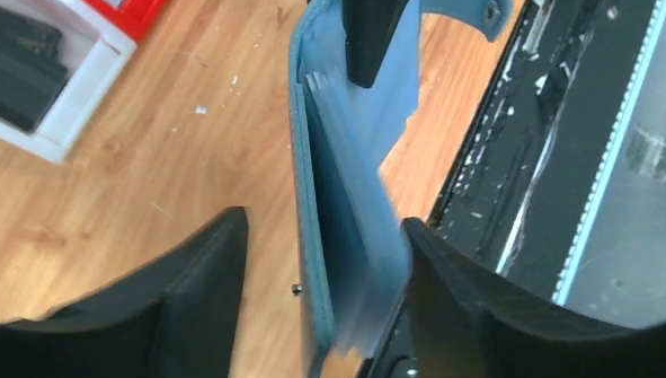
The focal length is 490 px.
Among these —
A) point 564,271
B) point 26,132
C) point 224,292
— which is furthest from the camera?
point 564,271

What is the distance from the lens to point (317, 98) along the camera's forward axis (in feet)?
0.40

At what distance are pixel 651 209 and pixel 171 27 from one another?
47.5 centimetres

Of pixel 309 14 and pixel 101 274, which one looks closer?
pixel 309 14

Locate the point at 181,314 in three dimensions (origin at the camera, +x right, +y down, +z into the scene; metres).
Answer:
(-0.027, 0.022, 0.087)

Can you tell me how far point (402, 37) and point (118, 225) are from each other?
0.33 m

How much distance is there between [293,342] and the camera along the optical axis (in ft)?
1.35

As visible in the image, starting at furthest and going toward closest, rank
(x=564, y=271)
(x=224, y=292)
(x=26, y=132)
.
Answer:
(x=564, y=271), (x=26, y=132), (x=224, y=292)

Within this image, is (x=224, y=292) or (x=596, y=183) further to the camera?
(x=596, y=183)

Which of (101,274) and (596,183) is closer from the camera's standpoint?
(101,274)

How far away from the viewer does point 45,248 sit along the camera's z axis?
0.40m

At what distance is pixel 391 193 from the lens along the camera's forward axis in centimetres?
43.6

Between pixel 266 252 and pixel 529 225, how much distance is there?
235mm

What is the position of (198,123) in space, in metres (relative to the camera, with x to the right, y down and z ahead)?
(-0.120, -0.058, 0.429)

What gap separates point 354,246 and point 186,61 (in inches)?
14.63

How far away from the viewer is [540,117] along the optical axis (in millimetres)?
456

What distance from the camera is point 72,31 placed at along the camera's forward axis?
1.386ft

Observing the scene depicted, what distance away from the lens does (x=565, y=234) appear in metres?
0.44

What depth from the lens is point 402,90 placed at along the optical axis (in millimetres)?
196

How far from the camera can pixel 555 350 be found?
0.05 metres

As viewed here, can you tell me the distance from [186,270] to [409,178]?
0.36 meters

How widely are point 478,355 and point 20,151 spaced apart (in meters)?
0.45

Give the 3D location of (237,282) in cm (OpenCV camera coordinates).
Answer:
(-2.7, 2.6, 13.9)
